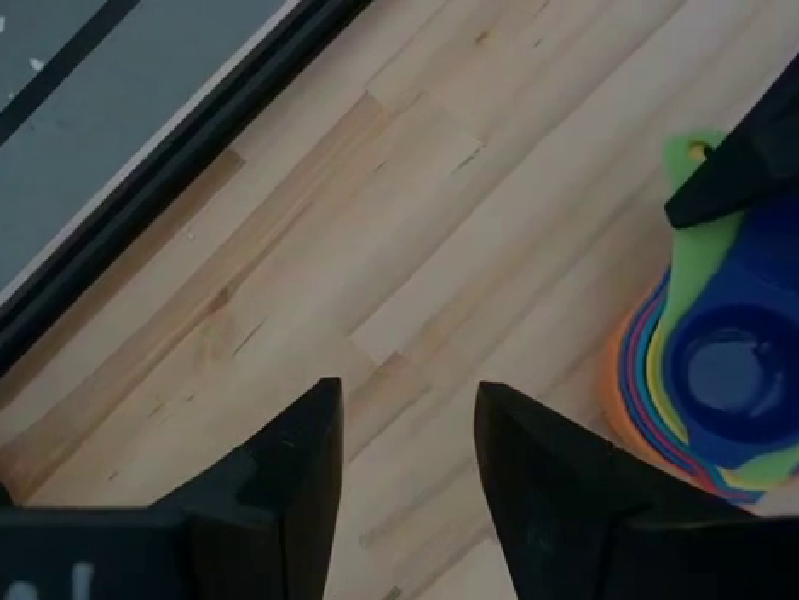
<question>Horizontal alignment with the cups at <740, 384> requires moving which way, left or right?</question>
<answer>right</answer>
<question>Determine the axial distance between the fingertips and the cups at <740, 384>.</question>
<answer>approx. 8.6 cm</answer>
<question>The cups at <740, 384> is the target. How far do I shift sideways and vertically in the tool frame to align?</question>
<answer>right 12.9 cm, down 4.0 cm</answer>
